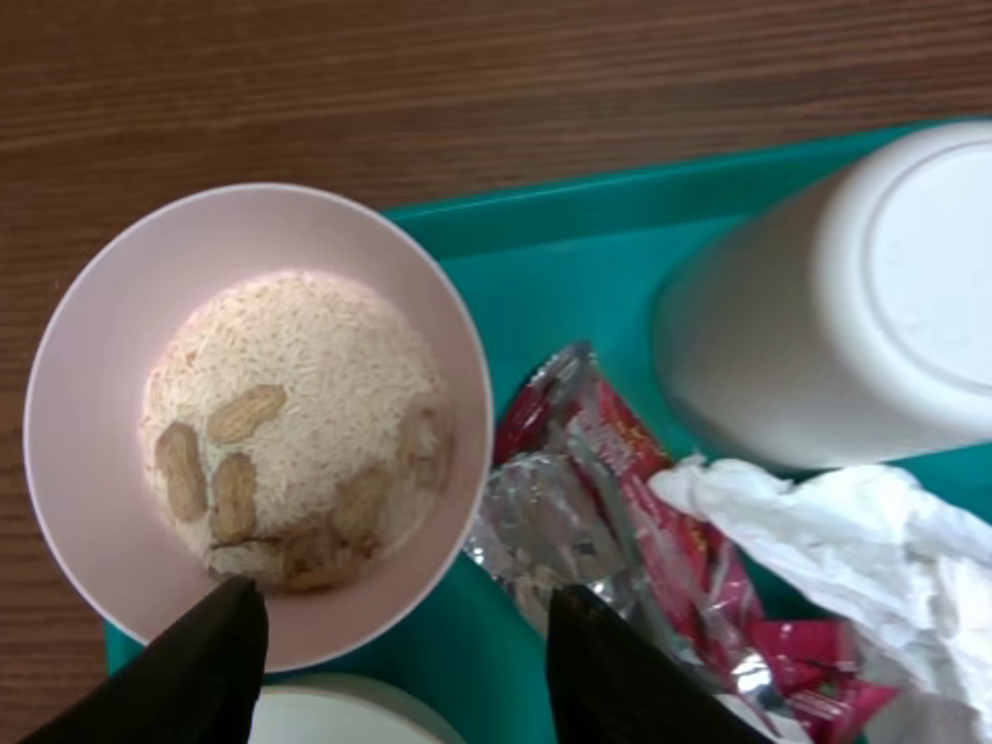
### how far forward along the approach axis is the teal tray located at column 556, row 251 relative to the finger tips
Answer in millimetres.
132 mm

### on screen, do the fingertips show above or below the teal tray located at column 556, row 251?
Below

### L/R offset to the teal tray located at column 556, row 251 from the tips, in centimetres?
Right 4.6 cm

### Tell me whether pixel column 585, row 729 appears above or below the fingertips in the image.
Below

